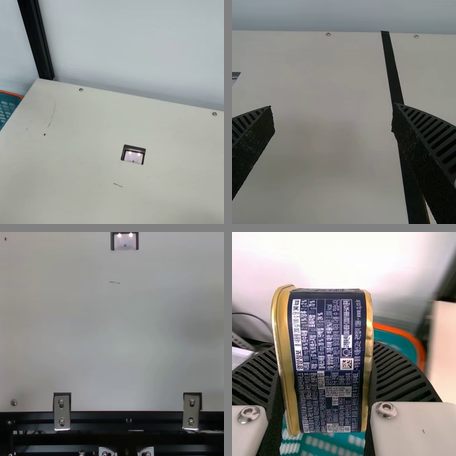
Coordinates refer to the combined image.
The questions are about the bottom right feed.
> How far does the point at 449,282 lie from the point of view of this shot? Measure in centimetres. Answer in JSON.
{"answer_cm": 32.9}
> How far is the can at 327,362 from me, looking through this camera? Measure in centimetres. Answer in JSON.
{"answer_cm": 9.5}
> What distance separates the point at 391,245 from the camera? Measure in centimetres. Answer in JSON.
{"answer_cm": 33.5}
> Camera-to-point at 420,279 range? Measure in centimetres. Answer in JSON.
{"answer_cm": 38.6}
